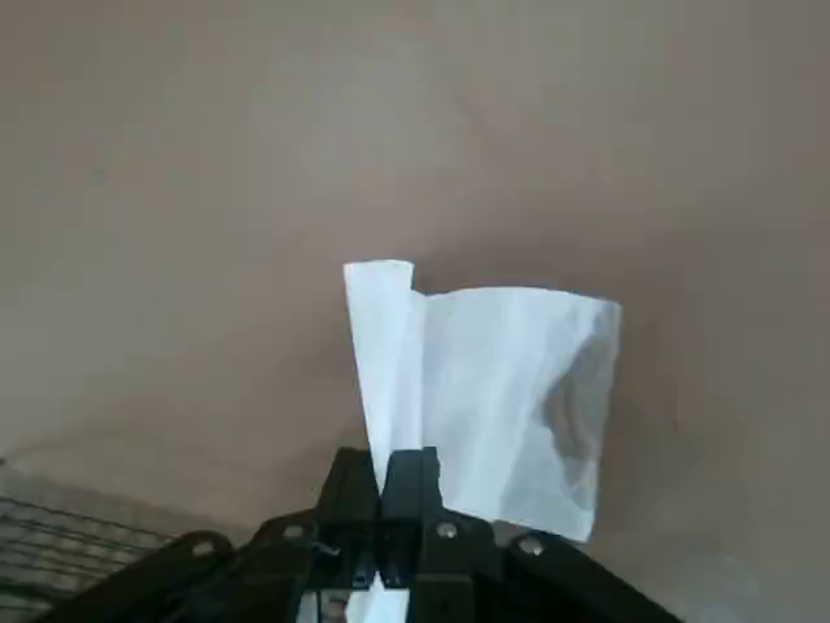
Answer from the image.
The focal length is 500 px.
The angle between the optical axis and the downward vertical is 13 deg.
